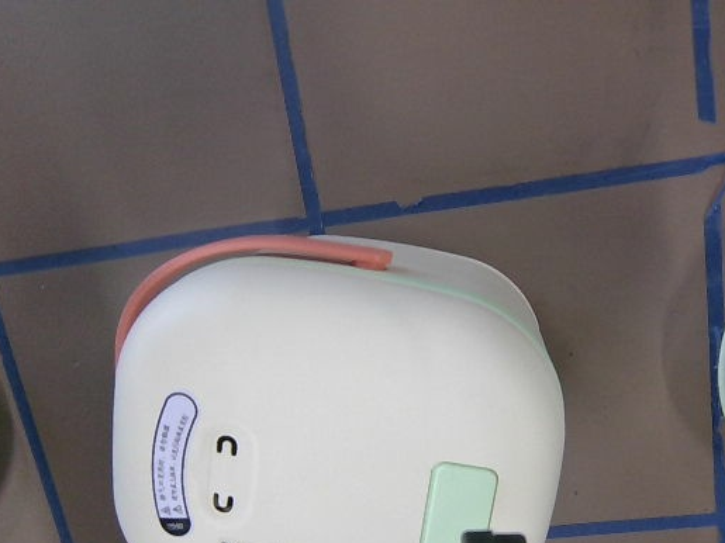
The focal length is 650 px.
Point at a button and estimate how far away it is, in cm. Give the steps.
Pixel: (462, 488)
Edge pixels: (426, 510), (488, 520)
Apparent span = sqrt((488 - 426)^2 + (520 - 510)^2) = 63 px
Actual span ≈ 2.5 cm
Distance from the camera = focal length * actual span / apparent span = 650 * 2.5 / 63 = 25.8 cm
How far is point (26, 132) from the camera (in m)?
0.418
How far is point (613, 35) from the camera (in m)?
0.374
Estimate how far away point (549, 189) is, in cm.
40.0
